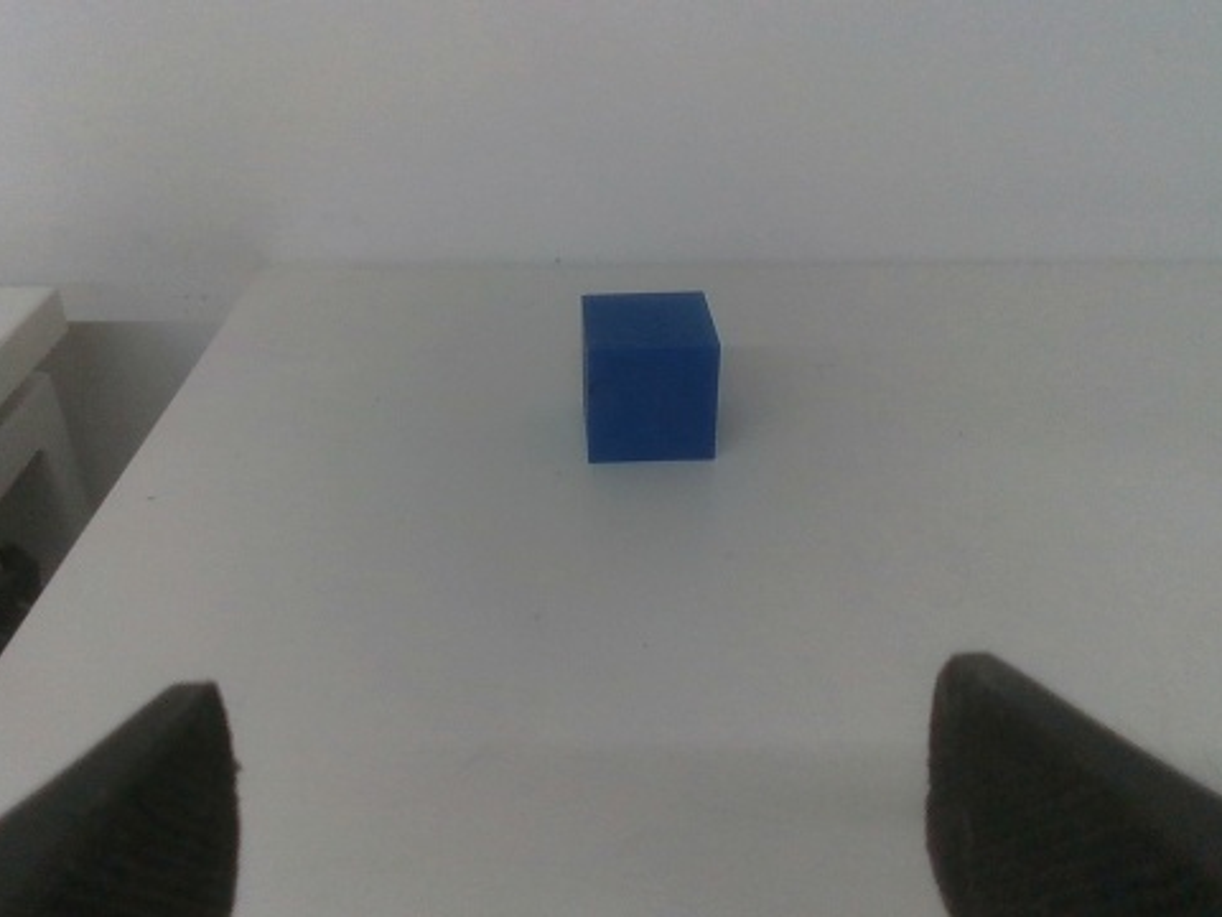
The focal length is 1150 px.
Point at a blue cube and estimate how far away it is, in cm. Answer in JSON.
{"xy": [647, 329], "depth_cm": 43.7}
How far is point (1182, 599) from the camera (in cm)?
37.4
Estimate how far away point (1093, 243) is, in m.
0.60
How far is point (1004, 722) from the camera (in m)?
0.10
